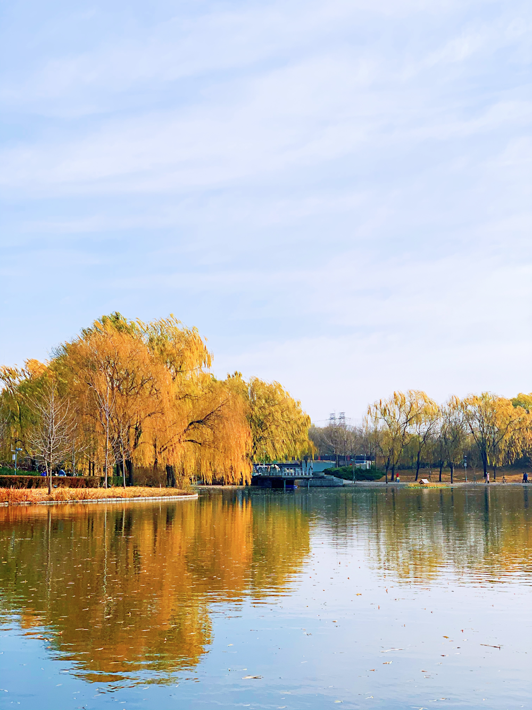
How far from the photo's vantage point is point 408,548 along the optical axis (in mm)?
18391

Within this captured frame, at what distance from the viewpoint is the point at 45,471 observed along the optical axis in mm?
50750

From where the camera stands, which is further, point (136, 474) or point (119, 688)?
point (136, 474)

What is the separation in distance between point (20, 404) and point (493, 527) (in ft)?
142

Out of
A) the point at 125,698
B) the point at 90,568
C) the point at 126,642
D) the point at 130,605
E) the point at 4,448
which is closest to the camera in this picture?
the point at 125,698

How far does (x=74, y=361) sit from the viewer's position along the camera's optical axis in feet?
144

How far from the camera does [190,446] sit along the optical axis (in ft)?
149

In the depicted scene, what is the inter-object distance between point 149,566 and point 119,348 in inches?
1164

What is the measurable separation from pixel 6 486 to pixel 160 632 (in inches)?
1211

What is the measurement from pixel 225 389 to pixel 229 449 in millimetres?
5489

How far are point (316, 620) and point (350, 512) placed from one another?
2345 centimetres

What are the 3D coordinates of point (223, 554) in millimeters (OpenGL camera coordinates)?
(-1003, -4733, -16922)

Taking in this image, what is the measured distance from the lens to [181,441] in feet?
144

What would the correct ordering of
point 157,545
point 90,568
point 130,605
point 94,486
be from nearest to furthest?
point 130,605, point 90,568, point 157,545, point 94,486

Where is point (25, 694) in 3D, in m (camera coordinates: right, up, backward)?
(-2.45, -3.45, -7.27)

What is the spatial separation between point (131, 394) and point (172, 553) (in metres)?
27.0

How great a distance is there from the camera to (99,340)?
144 feet

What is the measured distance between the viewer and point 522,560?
16.0 m

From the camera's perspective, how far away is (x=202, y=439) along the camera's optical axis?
152 ft

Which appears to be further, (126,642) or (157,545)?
(157,545)

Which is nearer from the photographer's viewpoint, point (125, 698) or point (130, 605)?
point (125, 698)

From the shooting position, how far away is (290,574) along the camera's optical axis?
14.3 m

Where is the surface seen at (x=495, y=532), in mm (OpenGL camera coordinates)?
(7184, -5574, -22375)
